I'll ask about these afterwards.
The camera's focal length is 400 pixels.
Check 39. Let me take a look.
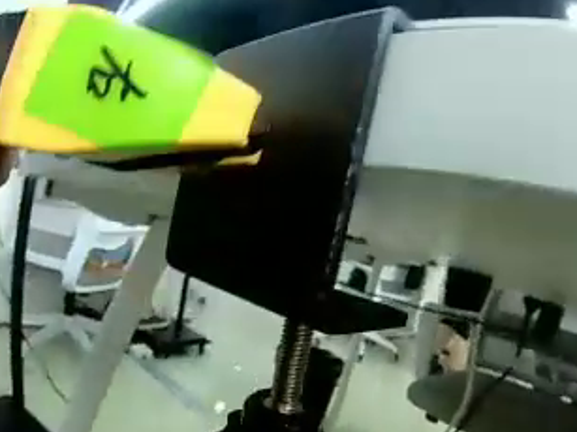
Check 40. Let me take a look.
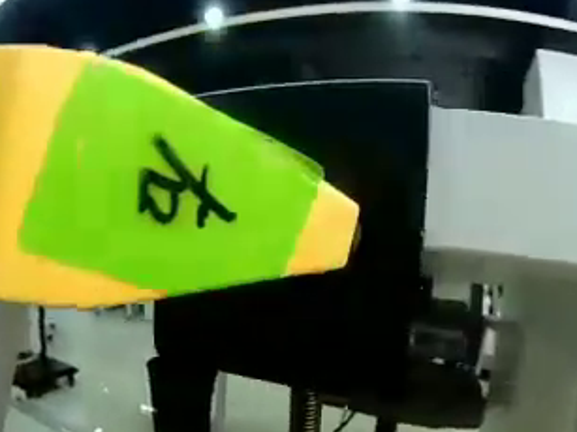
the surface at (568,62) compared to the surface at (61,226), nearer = The surface at (61,226).
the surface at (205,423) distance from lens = 1.3 m.
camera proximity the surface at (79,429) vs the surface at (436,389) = The surface at (436,389).
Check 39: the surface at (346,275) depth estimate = 2.7 m.
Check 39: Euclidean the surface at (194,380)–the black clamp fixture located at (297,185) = 1.7 m.
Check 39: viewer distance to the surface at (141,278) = 0.6 m.
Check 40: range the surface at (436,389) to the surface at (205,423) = 0.9 m.
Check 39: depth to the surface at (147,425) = 1.1 m.
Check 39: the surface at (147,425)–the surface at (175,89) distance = 1.3 m.
